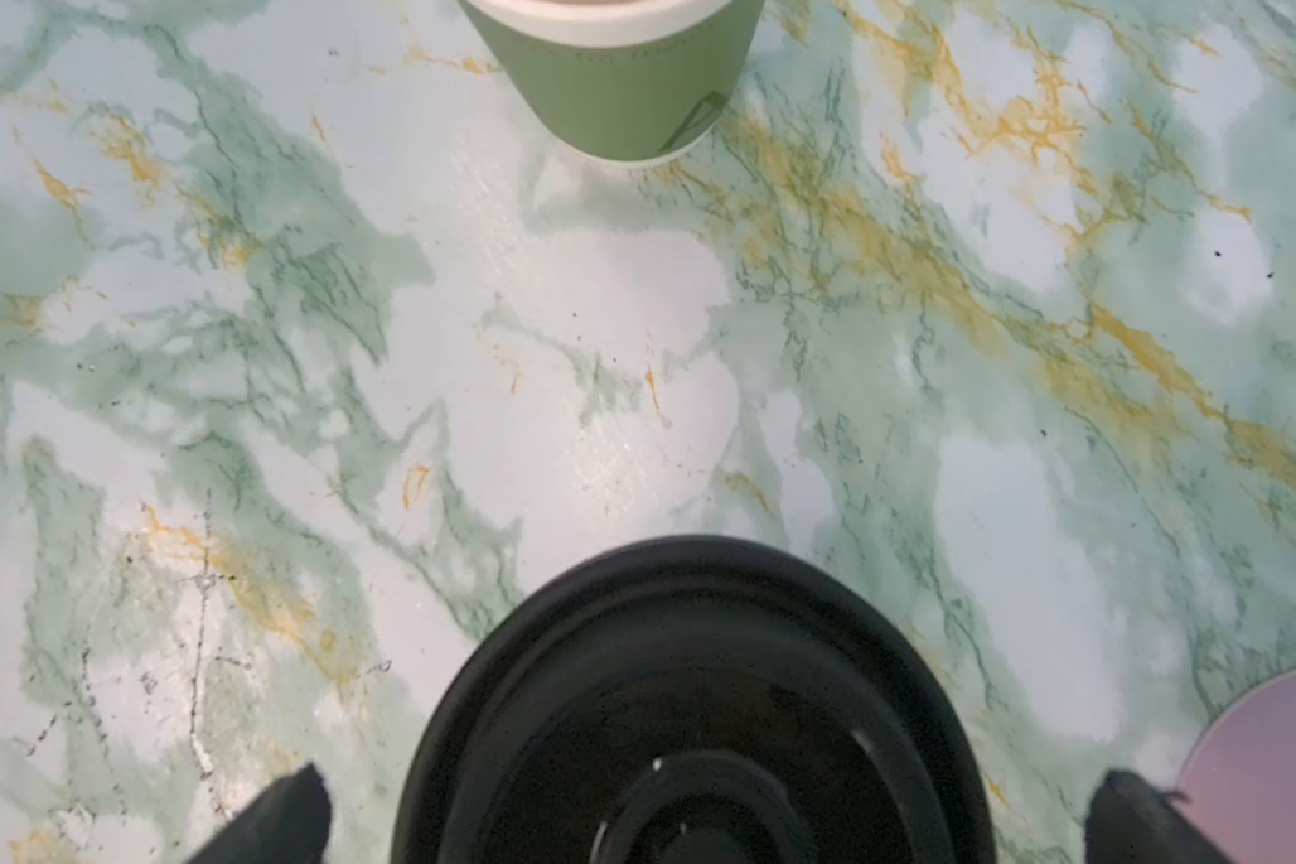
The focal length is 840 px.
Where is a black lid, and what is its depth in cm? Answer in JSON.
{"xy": [694, 860], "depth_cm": 11.2}
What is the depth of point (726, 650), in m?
0.120
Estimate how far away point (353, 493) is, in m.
0.239
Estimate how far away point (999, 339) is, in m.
0.249
